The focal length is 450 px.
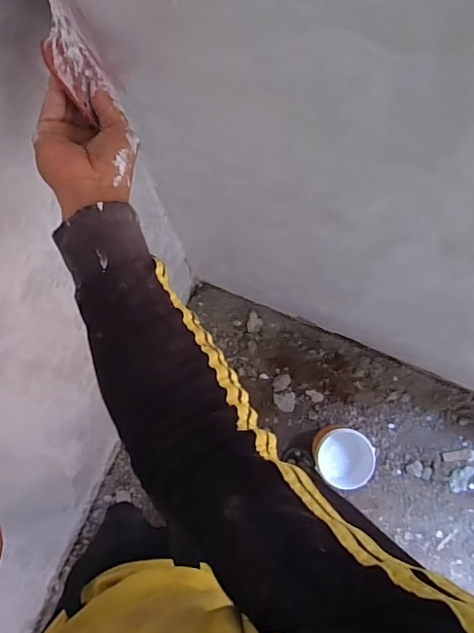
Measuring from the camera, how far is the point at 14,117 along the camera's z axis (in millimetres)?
455

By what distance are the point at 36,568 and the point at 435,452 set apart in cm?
109.7

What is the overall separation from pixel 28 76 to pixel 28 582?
1076mm

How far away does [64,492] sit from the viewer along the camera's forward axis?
41.80 inches

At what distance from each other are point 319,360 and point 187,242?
1.924ft

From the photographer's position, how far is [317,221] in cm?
69.7

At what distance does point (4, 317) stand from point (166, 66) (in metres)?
0.369

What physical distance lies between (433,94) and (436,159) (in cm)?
8.4

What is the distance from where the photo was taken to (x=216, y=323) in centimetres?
142.4

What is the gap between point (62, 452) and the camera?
0.947 metres

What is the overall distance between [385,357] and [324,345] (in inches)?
7.12

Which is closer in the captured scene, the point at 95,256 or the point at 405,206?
the point at 95,256

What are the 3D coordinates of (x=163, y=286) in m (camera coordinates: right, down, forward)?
(-0.062, -0.026, 0.382)

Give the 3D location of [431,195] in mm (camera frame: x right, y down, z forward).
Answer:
(221, -138, 505)

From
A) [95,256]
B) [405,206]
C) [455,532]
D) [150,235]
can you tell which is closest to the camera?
[95,256]

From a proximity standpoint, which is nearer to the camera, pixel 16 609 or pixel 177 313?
pixel 177 313

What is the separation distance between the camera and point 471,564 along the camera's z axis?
4.100 feet

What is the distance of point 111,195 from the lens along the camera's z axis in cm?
39.5

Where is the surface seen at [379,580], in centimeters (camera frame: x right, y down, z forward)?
(7.1, 13.1, 22.7)

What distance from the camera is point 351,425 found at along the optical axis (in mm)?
1348

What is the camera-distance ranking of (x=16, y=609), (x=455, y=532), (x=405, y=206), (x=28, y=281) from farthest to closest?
(x=455, y=532) > (x=16, y=609) > (x=28, y=281) > (x=405, y=206)

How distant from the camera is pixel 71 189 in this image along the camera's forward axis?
1.286ft

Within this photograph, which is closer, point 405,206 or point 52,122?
point 52,122
